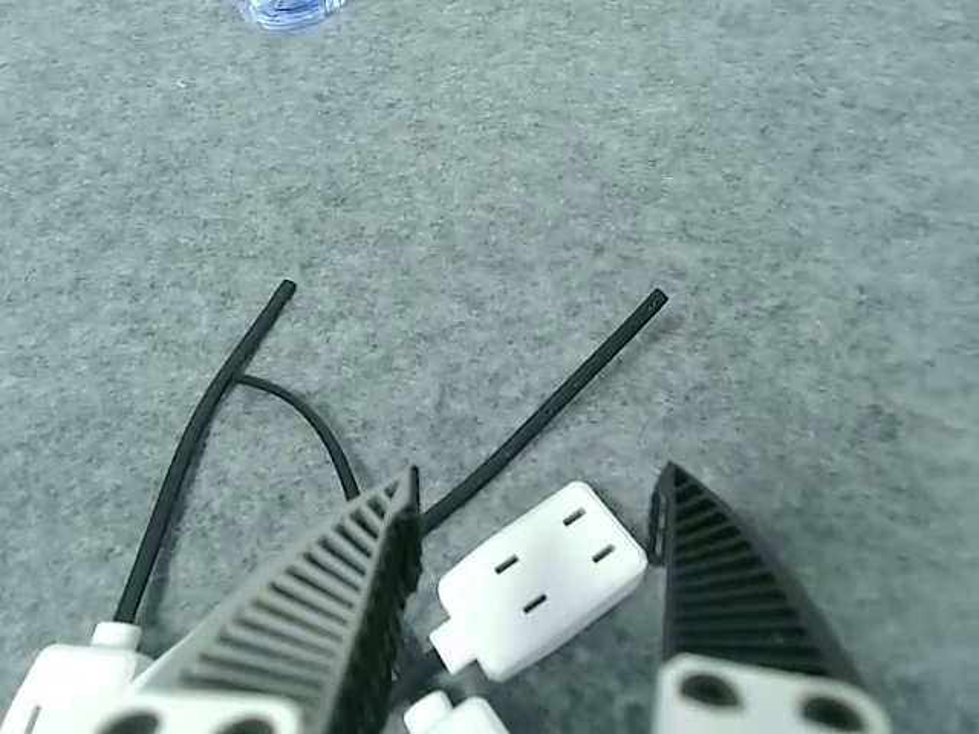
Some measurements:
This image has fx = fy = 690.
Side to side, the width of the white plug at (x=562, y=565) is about thirty-one millimetres.
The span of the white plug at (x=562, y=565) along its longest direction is fifty-seven millimetres.
